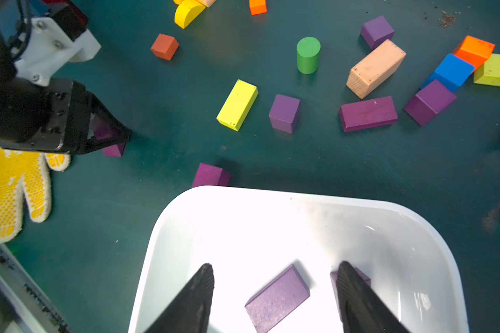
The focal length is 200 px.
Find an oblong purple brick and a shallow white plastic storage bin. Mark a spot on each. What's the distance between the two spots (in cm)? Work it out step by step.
Oblong purple brick: at (277, 299), depth ≈ 19.5 cm
Shallow white plastic storage bin: at (293, 195), depth ≈ 16.8 cm
Difference in the image plane ≈ 10.2 cm
Depth difference = 19.5 - 16.8 = 2.7 cm
Total distance = √(difference in the image plane² + depth difference²) = √(10.2² + 2.7²) = 10.6 cm
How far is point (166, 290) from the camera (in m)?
0.191
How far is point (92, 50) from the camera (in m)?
0.219
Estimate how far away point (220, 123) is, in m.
0.271
